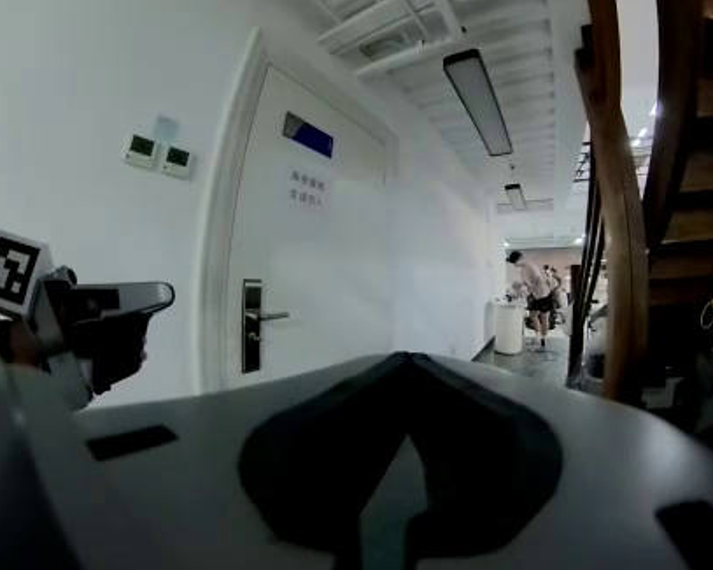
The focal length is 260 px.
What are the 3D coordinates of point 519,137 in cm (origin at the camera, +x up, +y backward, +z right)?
(139.4, -195.9, 155.0)

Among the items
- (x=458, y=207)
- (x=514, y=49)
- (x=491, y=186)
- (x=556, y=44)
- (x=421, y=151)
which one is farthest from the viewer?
(x=491, y=186)

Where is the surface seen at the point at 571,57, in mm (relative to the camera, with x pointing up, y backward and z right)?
(1177, -762, 1106)

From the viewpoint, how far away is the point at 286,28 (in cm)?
85.1

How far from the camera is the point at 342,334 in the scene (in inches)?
52.17

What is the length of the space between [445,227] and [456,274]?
1.728 feet

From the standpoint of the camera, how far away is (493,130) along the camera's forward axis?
4.766 ft

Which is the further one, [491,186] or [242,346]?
[491,186]

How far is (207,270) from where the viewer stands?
819mm

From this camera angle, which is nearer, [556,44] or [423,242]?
[556,44]

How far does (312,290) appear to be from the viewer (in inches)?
45.83

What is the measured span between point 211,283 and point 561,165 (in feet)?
10.973

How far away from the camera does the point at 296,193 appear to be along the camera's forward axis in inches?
41.52

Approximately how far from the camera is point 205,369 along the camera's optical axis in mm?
835

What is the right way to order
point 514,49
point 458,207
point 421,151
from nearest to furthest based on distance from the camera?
1. point 514,49
2. point 421,151
3. point 458,207

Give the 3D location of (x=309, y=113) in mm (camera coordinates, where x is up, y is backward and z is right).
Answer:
(756, -1041, -243)

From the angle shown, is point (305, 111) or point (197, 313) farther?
point (305, 111)

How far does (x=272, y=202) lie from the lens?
0.977m

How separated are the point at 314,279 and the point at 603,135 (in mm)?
1441

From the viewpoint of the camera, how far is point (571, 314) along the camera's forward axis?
7.382 ft

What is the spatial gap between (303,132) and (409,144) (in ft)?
3.282

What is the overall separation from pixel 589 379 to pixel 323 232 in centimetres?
160.3

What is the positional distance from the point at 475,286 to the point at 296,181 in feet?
9.003
